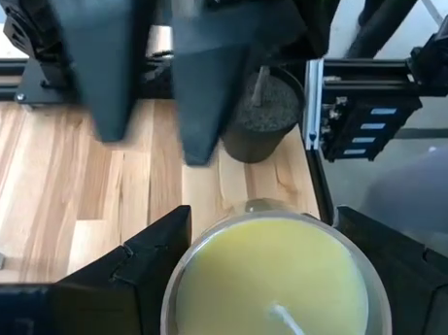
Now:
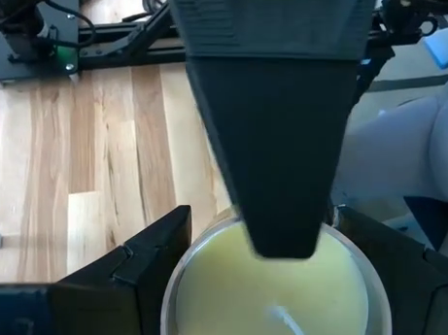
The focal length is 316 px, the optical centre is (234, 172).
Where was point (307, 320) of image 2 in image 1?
moved
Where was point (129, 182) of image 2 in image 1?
[137, 213]
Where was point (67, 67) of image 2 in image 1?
hidden
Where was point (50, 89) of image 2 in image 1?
[74, 116]
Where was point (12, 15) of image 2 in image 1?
[50, 45]
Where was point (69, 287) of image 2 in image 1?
on the gripper
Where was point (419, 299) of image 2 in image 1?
on the gripper
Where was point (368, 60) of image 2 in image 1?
[394, 110]
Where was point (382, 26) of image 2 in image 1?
[410, 77]
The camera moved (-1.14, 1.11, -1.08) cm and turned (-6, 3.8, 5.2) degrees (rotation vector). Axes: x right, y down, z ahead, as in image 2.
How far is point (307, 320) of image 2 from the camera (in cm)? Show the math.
Match in image 1: it moved, so can't triangulate
Depth ≈ 6.7 cm
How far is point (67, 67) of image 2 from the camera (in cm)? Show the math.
Match in image 1: hidden, so can't triangulate
Depth ≈ 45.8 cm
